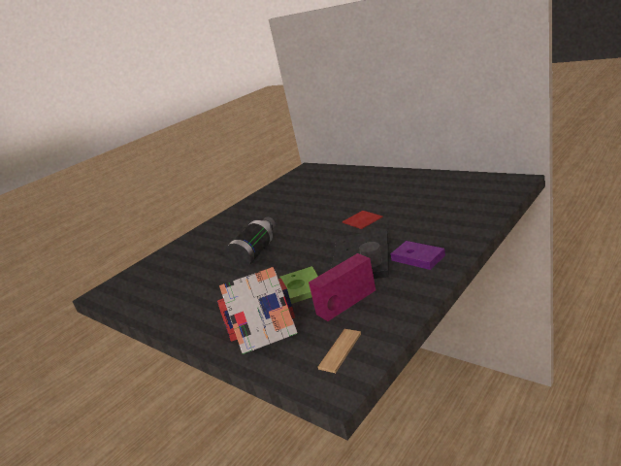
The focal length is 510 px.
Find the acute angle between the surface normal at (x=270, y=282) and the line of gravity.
53 deg.
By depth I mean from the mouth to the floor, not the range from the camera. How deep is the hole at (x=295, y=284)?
0.9 centimetres.
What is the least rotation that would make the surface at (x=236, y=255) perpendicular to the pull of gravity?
90 deg.
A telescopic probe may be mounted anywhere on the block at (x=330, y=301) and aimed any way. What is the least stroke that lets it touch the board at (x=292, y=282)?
3.6 centimetres.
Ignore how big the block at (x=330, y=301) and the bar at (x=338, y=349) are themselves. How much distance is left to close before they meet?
4.1 centimetres.
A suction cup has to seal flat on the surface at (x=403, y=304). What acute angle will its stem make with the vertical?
0 deg.
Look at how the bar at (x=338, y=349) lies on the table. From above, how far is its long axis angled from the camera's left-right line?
61 deg.
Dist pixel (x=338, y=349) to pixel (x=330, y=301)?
11.0 centimetres.
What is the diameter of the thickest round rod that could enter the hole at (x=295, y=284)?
3.2 centimetres.
